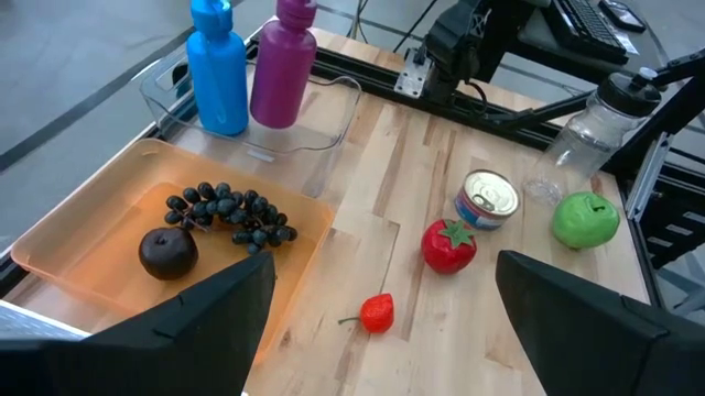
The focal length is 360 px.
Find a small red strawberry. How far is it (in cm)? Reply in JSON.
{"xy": [377, 312], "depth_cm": 37.6}
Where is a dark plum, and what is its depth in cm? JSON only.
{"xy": [167, 253], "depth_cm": 35.9}
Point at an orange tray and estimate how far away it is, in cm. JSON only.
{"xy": [77, 237], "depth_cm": 38.6}
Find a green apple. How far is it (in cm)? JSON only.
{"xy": [585, 218], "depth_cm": 48.3}
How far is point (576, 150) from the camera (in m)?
0.503
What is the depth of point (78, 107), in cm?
175.4
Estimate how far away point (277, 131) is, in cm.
57.1
